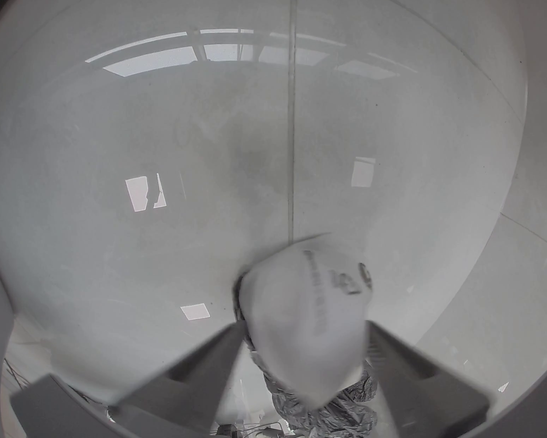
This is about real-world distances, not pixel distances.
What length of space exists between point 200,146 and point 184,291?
3.80 inches

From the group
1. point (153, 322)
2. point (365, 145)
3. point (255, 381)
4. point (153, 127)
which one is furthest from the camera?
point (255, 381)

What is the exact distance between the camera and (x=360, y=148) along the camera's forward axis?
10.3 centimetres

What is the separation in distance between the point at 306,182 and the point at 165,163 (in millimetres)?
78

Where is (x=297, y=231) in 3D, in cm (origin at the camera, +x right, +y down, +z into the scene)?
(1.5, 0.8, 12.0)

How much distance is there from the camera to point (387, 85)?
8.7 cm

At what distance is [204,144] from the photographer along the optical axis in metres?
0.087

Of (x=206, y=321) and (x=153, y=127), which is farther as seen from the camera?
(x=206, y=321)

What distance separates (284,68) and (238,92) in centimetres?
2.6

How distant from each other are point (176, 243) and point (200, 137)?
62 mm

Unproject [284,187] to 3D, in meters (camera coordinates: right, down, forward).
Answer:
(0.006, -0.018, 0.105)

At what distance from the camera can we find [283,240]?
12.0 centimetres

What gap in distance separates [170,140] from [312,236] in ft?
0.336

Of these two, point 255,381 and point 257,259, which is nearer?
point 257,259

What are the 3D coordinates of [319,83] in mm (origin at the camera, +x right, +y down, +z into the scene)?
(22, -73, 83)

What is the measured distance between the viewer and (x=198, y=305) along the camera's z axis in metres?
0.129

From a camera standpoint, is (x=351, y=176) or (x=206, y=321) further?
(x=206, y=321)

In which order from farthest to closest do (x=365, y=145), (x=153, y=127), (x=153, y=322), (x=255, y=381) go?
(x=255, y=381) > (x=153, y=322) > (x=365, y=145) > (x=153, y=127)

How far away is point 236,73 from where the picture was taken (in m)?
0.075

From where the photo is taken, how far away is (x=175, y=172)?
89 millimetres

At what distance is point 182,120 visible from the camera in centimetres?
7.9

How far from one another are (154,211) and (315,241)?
0.337 ft

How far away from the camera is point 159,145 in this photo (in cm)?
8.2
